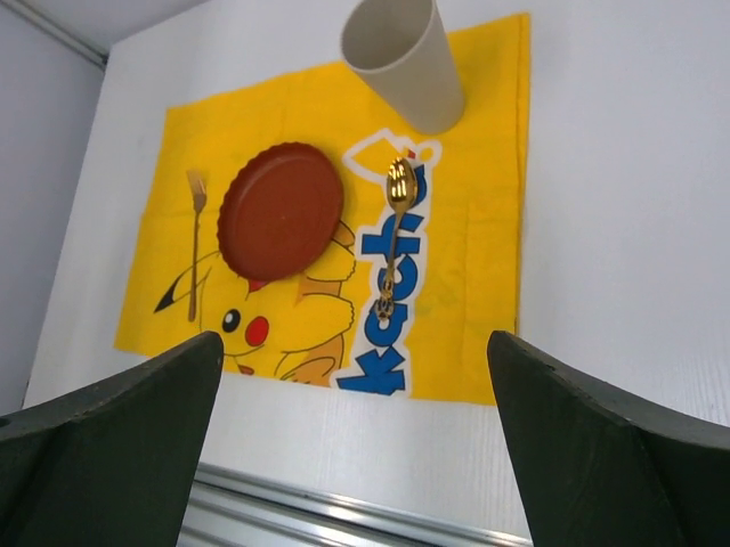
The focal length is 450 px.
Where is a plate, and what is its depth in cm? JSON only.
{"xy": [282, 202], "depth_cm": 53.8}
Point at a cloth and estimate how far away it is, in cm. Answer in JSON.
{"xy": [308, 327], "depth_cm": 47.8}
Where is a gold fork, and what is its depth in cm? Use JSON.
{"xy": [196, 181], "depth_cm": 63.3}
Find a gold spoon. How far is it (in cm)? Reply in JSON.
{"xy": [402, 187], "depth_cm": 45.1}
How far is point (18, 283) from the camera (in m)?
0.777
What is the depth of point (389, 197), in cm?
46.5
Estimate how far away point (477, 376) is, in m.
0.383
